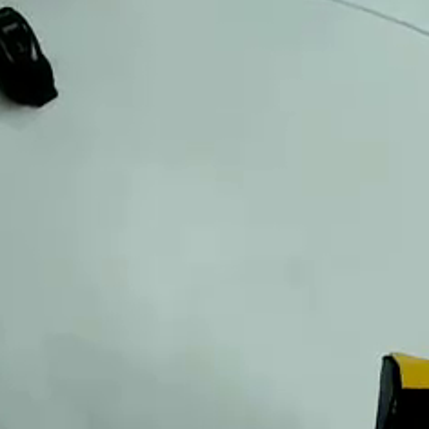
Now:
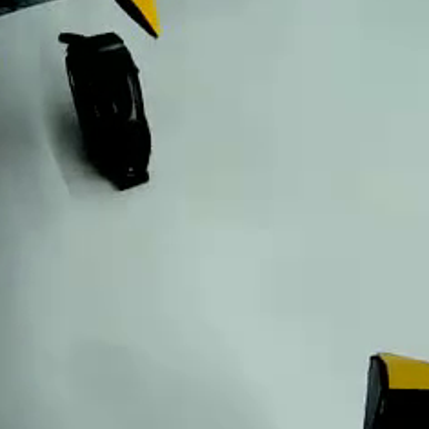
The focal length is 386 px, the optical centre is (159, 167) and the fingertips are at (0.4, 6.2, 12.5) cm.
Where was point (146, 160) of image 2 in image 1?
[52, 83]
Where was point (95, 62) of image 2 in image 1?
out of view
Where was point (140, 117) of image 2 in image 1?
[40, 55]
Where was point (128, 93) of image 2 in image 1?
[27, 36]
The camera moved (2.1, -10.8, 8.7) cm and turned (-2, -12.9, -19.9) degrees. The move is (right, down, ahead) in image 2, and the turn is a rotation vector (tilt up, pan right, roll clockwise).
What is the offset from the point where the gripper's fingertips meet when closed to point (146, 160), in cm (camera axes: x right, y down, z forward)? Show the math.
In image 1: (52, 83)
Lens distortion: too large to triangulate
Estimated depth ≈ 27.4 cm
Right of the camera = (x - centre x) × depth / focal length = (146 - 159) × 27.4 / 386 = -0.9 cm
Down from the camera = (y - centre y) × depth / focal length = (160 - 167) × 27.4 / 386 = -0.5 cm
Offset = (right, down, depth) - fingertips = (-0.9, -0.5, 27.4) - (0.4, 6.2, 12.5) = (-1.3, -6.7, 14.9) cm
Between the fingers? no
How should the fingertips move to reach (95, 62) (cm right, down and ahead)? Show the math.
In image 1: out of view, so can't triangulate
Estimated depth ≈ 25.8 cm
Right of the camera ≈ -4.5 cm
Down from the camera ≈ -7.3 cm
Offset = (right, down, depth) - fingertips = (-4.5, -7.3, 25.8) - (0.4, 6.2, 12.5) = (-4.9, -13.5, 13.3) cm
Between the fingers? no
